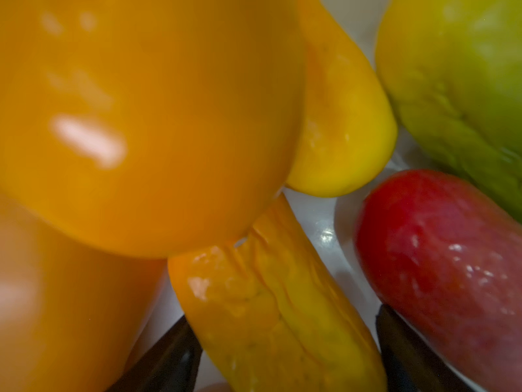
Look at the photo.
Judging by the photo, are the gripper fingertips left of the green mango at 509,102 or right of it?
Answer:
Left
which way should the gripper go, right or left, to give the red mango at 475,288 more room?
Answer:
Left
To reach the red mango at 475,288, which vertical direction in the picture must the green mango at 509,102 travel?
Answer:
Down
